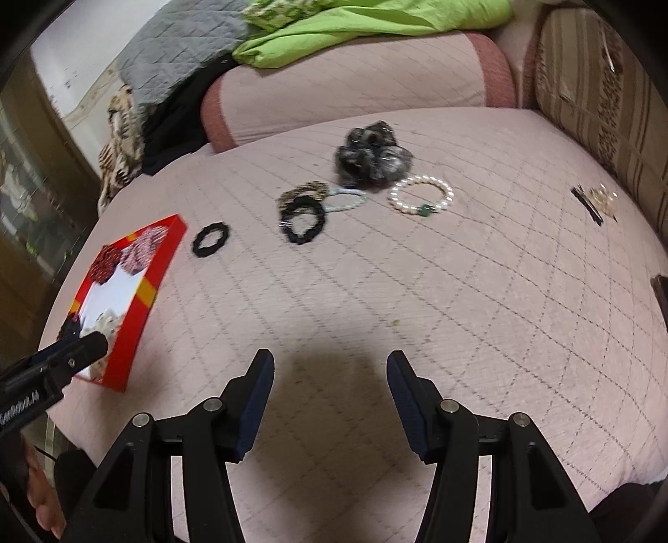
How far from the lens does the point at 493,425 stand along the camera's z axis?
65mm

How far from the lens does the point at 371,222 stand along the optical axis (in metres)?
0.249

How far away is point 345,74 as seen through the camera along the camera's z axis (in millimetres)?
409

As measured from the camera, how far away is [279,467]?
13.8 centimetres

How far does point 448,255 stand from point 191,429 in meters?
0.212

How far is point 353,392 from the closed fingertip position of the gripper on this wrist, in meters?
0.046

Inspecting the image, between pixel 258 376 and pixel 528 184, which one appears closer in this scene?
pixel 258 376

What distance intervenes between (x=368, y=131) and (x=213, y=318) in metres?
0.265

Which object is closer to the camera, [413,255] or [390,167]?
[413,255]

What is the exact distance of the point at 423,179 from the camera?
26.2cm

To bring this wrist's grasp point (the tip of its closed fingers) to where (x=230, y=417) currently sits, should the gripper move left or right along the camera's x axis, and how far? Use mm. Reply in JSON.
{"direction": "left", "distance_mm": 33}

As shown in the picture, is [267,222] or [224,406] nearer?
[224,406]

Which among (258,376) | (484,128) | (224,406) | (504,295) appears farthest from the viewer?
(484,128)

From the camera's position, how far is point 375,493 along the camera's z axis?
116 millimetres

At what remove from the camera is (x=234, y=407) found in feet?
0.247

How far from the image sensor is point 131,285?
297 millimetres

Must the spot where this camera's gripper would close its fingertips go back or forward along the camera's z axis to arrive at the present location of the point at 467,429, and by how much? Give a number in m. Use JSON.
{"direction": "back", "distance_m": 0.068}

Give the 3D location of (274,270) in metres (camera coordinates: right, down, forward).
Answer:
(-0.053, -0.017, 0.244)

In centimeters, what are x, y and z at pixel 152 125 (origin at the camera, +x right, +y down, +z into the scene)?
(-58.0, -53.4, 55.8)

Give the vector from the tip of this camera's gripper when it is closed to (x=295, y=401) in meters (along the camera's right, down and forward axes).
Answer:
(-0.024, 0.041, 0.035)

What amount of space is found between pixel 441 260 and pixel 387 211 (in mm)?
83

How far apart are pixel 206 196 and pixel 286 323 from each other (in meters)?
0.323

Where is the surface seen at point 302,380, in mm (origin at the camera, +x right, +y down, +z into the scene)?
(-19, 65, 172)

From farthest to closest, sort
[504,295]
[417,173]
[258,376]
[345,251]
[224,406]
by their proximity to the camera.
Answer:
[417,173]
[345,251]
[504,295]
[258,376]
[224,406]

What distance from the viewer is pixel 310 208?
11.07 inches

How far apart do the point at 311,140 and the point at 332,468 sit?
0.469 meters

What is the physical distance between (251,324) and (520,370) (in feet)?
0.695
